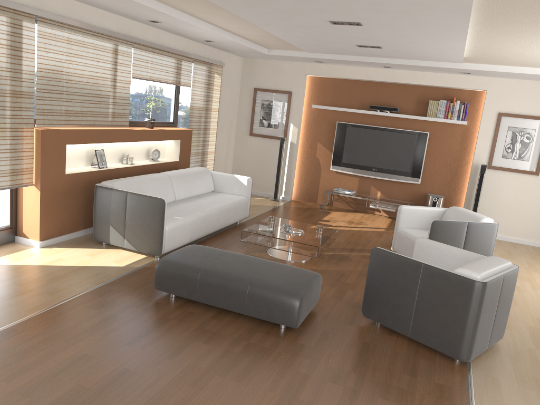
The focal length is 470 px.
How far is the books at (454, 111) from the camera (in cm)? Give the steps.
Opposite edges: (456, 101), (453, 119)
Physical size ≈ 29.5 cm
Apparent size = √((456 − 453)² + (119 − 101)²) = 18 px
Distance from the camera = focal length × physical size ÷ apparent size = 470 × 29.5 ÷ 18 = 770.3 cm
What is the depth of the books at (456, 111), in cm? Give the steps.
Opposite edges: (458, 100), (454, 120)
Physical size ≈ 33.1 cm
Apparent size = √((458 − 454)² + (120 − 100)²) = 20 px
Distance from the camera = focal length × physical size ÷ apparent size = 470 × 33.1 ÷ 20 = 777.9 cm
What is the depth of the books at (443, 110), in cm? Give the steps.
Opposite edges: (444, 100), (440, 118)
Physical size ≈ 30.9 cm
Apparent size = √((444 − 440)² + (118 − 100)²) = 18 px
Distance from the camera = focal length × physical size ÷ apparent size = 470 × 30.9 ÷ 18 = 806.8 cm
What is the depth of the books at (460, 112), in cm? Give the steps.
Opposite edges: (461, 103), (458, 120)
Physical size ≈ 28.9 cm
Apparent size = √((461 − 458)² + (120 − 103)²) = 17 px
Distance from the camera = focal length × physical size ÷ apparent size = 470 × 28.9 ÷ 17 = 799.0 cm
